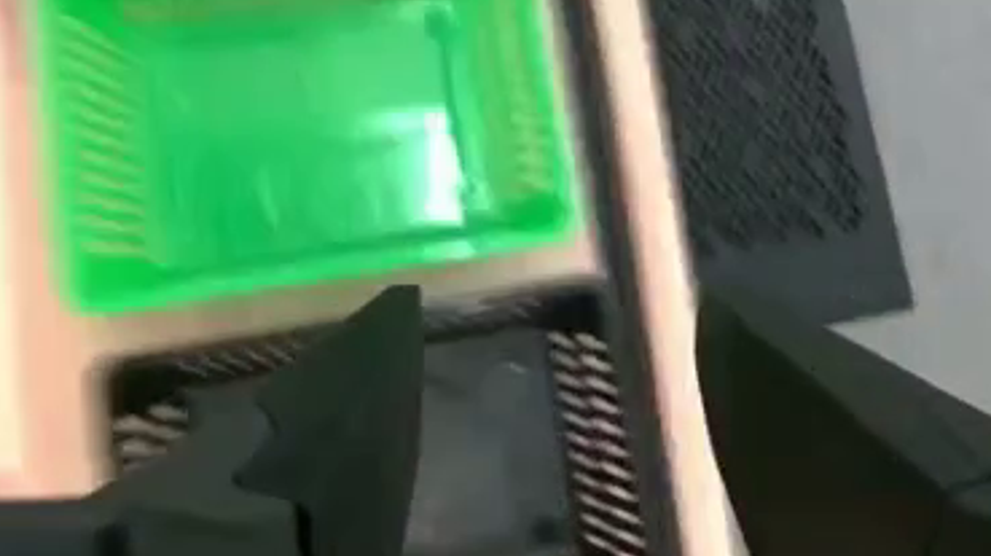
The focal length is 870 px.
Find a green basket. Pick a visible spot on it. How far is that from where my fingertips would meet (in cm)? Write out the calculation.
Where the fingertips would meet: pixel (553, 316), depth ≈ 10.9 cm
Green basket: pixel (310, 135), depth ≈ 33.6 cm
Ahead = object depth - fingertip depth = 33.6 - 10.9 = 22.7 cm
Right of the fingertips ≈ -7.3 cm
Down from the fingertips ≈ -3.1 cm
Distance = √(ahead² + right² + down²) = √(22.7² + (-7.3)² + (-3.1)²) = 24.0 cm
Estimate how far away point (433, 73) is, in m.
0.34
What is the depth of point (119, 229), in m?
0.28
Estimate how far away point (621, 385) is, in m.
0.28
